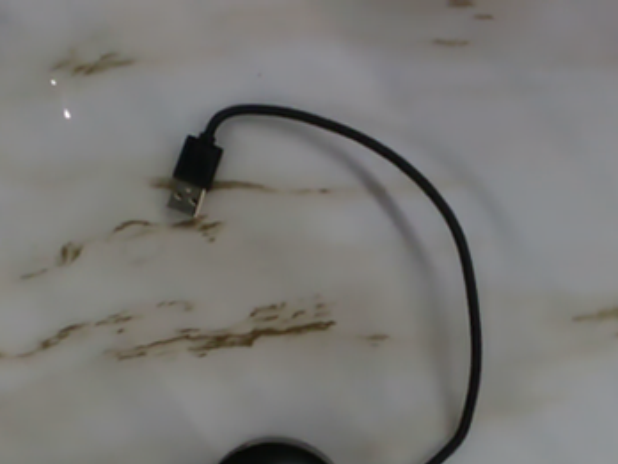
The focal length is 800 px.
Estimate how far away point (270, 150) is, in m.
0.319
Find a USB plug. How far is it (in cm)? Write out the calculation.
Position in the image: (194, 173)
Endpoints: (181, 210), (207, 137)
Apparent size = √((207 − 181)² + (210 − 137)²) = 77 px
Actual size ≈ 3.1 cm
Depth = focal length × actual size ÷ apparent size = 800 × 3.1 ÷ 77 = 32.2 cm
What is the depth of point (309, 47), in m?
0.319
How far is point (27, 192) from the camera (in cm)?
32.4
